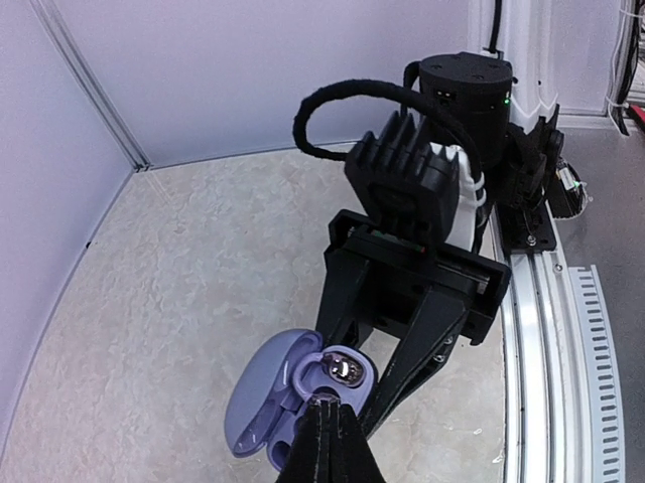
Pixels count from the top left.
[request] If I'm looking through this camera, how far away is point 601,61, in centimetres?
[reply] 41.9 cm
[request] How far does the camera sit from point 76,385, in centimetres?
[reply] 40.8 cm
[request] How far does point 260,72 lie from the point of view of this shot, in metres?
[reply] 0.583 m
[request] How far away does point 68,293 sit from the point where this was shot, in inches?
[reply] 21.1 in
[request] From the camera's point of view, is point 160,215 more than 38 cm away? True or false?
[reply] true
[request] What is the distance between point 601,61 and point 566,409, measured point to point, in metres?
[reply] 0.547 m
